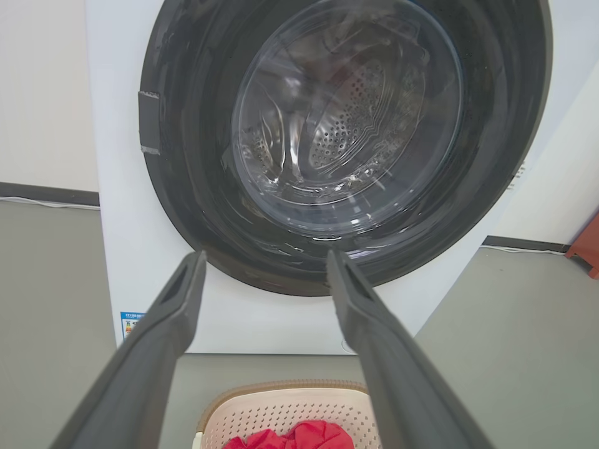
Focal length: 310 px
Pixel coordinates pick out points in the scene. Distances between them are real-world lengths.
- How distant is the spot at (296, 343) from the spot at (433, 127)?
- about 473mm
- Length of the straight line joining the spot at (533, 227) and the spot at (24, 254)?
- about 1672mm
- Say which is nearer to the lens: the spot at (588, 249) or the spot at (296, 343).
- the spot at (296, 343)
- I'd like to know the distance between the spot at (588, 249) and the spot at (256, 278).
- about 1401mm
